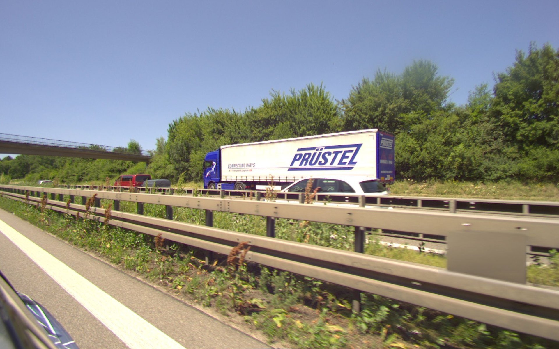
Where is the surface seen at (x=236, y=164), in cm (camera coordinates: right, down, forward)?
(-309, -74, 2334)

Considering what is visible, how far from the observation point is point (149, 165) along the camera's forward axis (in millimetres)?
56316

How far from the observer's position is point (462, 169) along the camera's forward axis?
22245 mm

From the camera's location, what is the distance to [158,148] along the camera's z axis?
56.7 meters

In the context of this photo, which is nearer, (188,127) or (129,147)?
(188,127)

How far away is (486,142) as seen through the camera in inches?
878

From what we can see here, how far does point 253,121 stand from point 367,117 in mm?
16053

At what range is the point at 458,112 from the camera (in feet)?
78.8

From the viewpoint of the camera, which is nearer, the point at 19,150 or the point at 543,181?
the point at 543,181

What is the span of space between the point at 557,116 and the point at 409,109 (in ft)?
36.2

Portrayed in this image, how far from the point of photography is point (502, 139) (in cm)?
2459

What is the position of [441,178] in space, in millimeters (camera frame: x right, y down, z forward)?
(3701, 100, 6470)

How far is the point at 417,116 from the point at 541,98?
8187 millimetres

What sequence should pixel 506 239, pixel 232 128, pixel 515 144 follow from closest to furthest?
pixel 506 239 < pixel 515 144 < pixel 232 128

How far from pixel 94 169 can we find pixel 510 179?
3171 inches

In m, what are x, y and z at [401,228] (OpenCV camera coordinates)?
(1.11, 0.46, 2.54)

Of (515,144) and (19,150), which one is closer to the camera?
(515,144)

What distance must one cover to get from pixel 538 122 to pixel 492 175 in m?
4.32

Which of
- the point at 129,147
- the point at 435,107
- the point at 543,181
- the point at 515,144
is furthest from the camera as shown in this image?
the point at 129,147

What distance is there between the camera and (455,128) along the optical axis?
2369 centimetres

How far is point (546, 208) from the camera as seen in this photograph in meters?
3.64

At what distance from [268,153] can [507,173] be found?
17.0m

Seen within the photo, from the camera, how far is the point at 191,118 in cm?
4903
